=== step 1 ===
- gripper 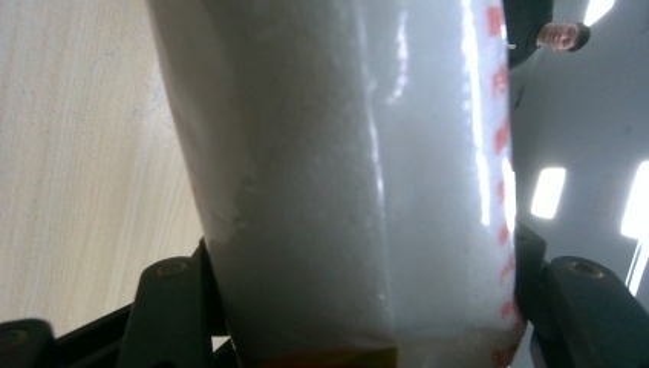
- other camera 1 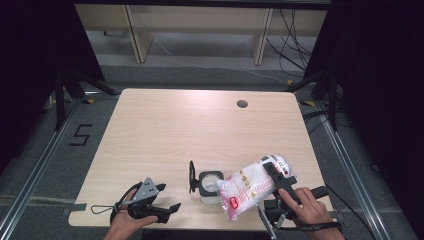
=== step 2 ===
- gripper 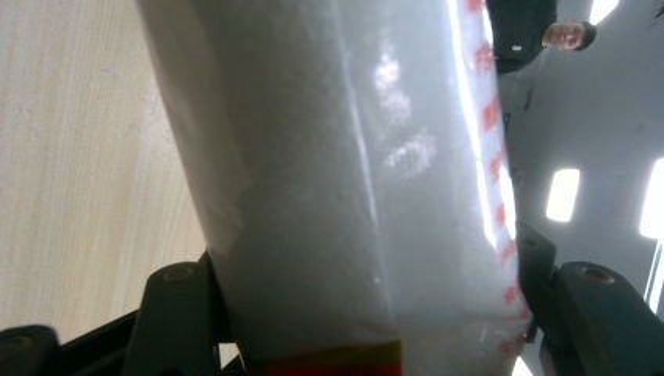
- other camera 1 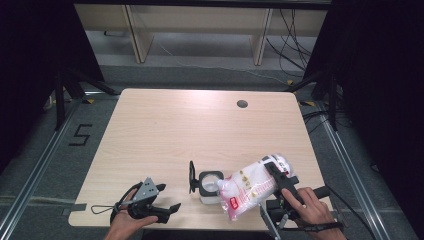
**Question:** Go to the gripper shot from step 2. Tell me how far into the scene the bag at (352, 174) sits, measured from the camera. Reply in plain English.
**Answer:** Around 6.1 centimeters.

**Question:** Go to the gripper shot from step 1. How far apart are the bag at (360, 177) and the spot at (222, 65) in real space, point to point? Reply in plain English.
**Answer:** That's roughly 2.9 centimeters.

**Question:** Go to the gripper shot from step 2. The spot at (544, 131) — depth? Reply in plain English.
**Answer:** Depth: 235.0 centimeters.

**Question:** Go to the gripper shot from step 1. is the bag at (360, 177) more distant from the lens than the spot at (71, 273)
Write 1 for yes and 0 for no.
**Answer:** 0

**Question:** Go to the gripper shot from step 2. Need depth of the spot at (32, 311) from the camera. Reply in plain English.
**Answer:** Around 17.8 centimeters.

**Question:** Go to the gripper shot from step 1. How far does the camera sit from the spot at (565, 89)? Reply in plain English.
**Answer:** 207.3 centimeters from the camera.

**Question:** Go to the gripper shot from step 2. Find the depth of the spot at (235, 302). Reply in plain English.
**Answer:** Maybe 6.9 centimeters.

